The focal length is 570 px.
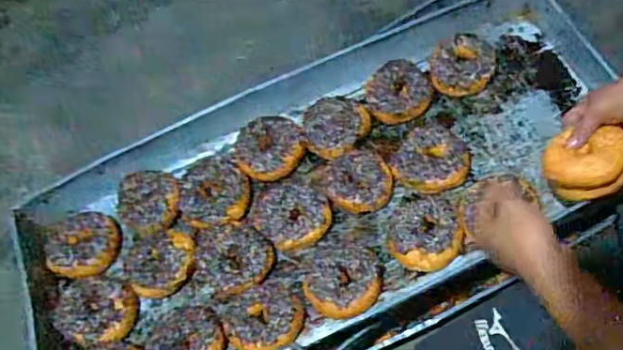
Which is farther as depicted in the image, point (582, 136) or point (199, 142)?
point (199, 142)

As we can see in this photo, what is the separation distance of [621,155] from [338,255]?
0.369 metres

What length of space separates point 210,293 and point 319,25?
0.492 m

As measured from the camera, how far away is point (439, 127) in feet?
2.691

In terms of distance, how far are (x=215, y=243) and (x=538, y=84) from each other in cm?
52.3

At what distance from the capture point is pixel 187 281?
2.606 ft

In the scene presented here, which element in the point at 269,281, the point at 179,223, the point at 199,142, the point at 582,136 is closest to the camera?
the point at 582,136

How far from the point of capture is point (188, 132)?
3.018 feet

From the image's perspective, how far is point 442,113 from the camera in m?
0.834

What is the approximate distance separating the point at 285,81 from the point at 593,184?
1.603ft

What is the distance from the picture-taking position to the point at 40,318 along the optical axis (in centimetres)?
80.6

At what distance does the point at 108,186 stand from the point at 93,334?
22.4cm

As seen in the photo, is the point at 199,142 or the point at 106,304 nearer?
the point at 106,304

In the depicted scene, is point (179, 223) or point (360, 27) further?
point (360, 27)

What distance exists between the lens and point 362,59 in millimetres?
906

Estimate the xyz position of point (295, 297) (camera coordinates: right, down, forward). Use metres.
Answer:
(-0.020, 0.158, 0.731)

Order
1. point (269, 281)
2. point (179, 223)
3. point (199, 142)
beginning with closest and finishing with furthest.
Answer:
point (269, 281) → point (179, 223) → point (199, 142)

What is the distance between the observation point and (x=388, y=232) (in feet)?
2.444

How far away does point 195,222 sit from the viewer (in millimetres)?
830

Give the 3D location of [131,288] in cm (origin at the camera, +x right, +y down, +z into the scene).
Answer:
(-24.1, 15.6, 81.3)

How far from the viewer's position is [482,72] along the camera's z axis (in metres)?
0.853

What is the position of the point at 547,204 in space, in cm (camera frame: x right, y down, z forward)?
(31.7, 3.7, 72.8)

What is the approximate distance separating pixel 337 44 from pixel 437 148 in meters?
0.326
